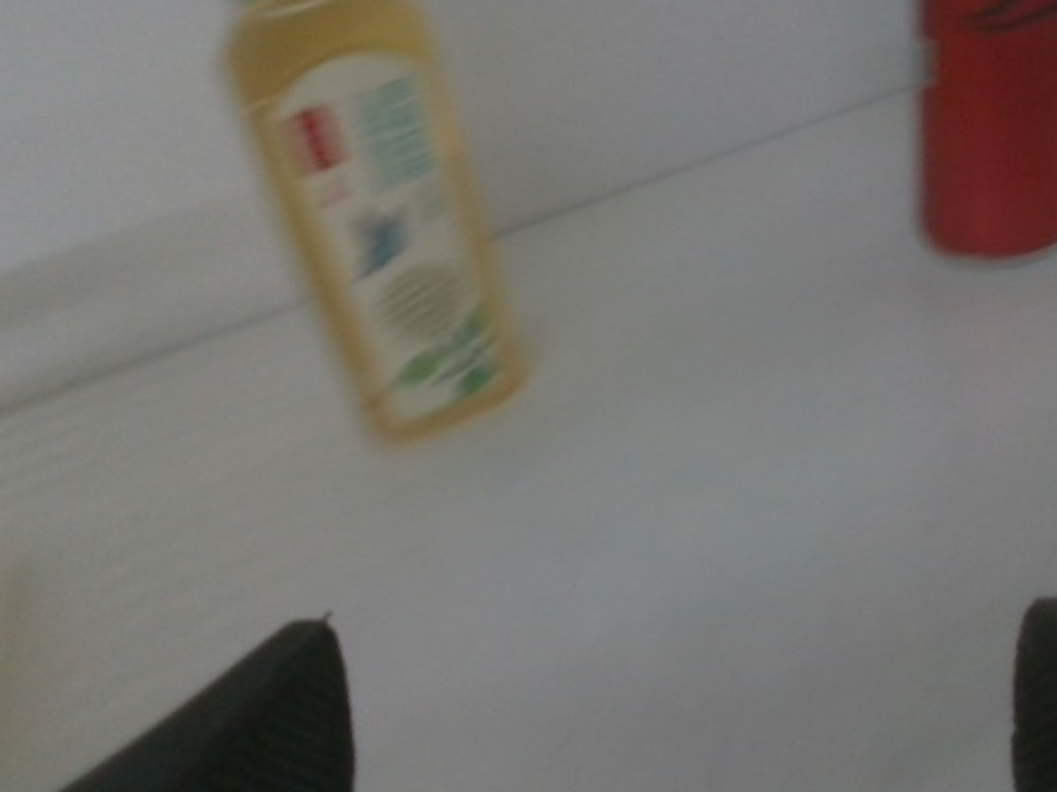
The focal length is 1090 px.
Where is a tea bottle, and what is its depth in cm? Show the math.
Position in the image: (372, 208)
Edge pixels: (287, 220), (463, 162)
Span in the image = √((463 - 287)² + (220 - 162)²) = 185 px
Actual span ≈ 5.7 cm
Depth = focal length · actual span / span in the image = 1090 · 5.7 / 185 = 33.6 cm
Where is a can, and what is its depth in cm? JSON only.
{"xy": [1000, 112], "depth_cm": 34.6}
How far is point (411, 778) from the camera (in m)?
0.27
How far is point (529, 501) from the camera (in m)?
0.36
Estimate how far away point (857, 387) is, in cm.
37.2
